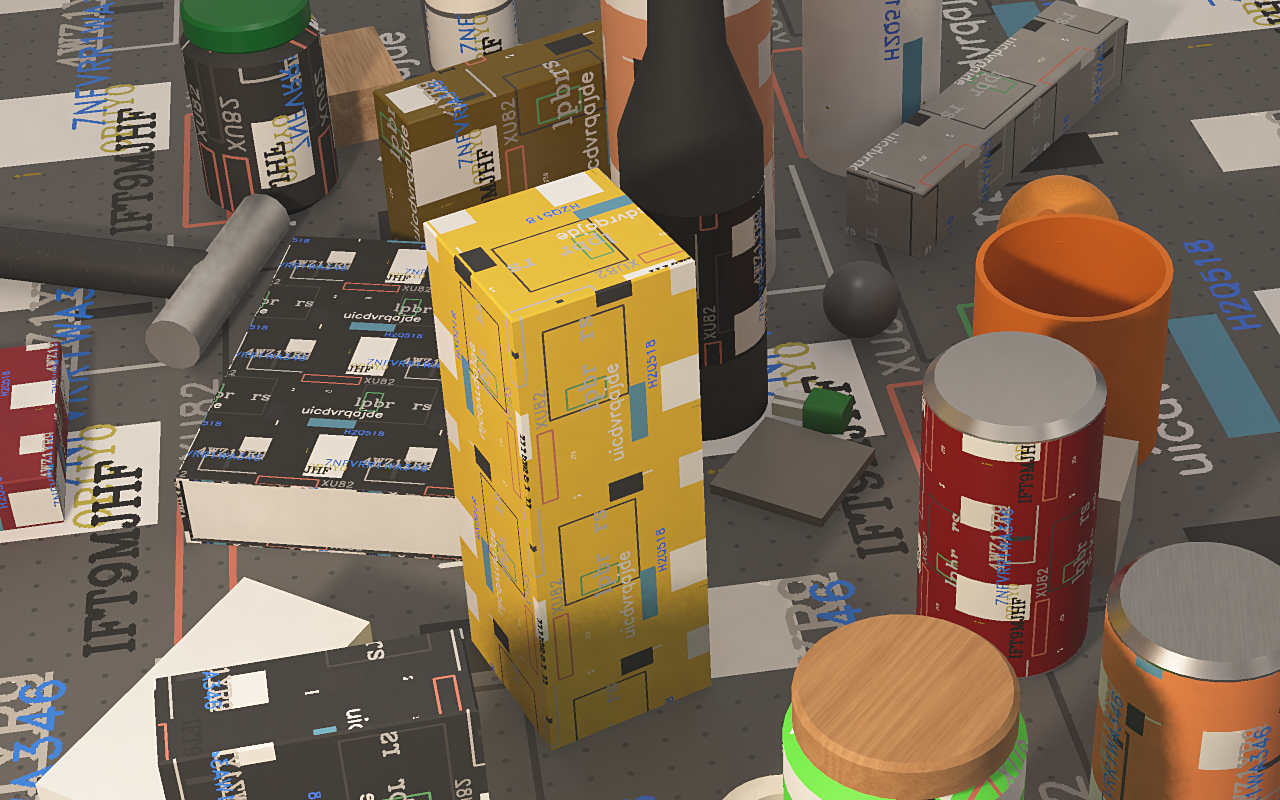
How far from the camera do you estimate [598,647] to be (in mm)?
897

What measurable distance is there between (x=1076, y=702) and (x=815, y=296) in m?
0.289

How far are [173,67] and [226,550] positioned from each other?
42.6 cm

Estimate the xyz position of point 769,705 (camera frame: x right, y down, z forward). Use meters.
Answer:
(0.049, 0.116, 0.929)

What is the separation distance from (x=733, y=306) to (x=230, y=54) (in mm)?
302

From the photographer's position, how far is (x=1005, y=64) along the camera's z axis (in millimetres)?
1238

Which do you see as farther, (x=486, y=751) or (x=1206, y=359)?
(x=1206, y=359)

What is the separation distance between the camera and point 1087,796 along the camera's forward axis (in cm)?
88.4

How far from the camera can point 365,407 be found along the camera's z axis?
1.035 metres

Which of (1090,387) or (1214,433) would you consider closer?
(1090,387)

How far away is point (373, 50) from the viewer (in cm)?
129.5

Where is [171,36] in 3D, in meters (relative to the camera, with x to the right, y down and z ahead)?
(-0.265, -0.205, 1.383)

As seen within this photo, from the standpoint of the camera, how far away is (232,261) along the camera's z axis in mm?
1149

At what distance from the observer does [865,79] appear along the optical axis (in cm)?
119.3

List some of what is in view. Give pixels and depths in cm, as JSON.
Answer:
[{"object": "plug", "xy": [815, 409], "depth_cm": 105.5}, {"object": "ball", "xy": [861, 299], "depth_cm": 109.4}]

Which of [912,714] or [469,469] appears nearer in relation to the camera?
[912,714]

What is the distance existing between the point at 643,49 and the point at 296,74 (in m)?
0.202

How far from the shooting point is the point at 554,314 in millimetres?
804
